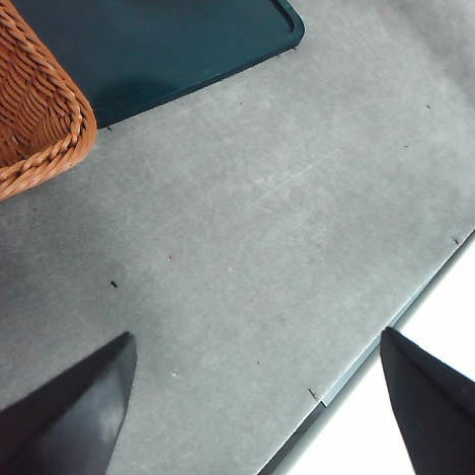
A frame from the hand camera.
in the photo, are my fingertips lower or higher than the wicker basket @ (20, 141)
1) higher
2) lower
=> 2) lower
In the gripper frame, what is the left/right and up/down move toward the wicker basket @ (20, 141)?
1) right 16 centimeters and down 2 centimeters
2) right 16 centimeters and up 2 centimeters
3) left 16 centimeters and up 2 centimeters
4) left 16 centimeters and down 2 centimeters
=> 3) left 16 centimeters and up 2 centimeters
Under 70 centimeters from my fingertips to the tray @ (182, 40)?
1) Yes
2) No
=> 1) Yes
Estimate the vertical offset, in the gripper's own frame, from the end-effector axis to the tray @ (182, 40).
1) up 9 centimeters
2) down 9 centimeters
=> 1) up 9 centimeters
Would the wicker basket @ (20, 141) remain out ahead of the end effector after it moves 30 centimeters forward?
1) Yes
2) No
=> 2) No
